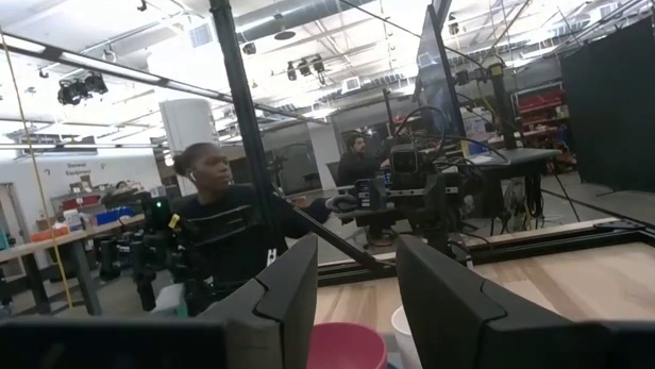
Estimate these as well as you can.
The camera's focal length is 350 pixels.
* **the spot at 2,272 distance from viewpoint:** 3.24 meters.
* **estimated depth of the spot at 433,31:** 1.22 meters.
* **range to the spot at 366,358:** 0.37 meters.
* **depth to the spot at 88,161:** 4.74 meters.
* **Euclidean distance the spot at 2,272 to the spot at 425,304:** 4.52 meters.
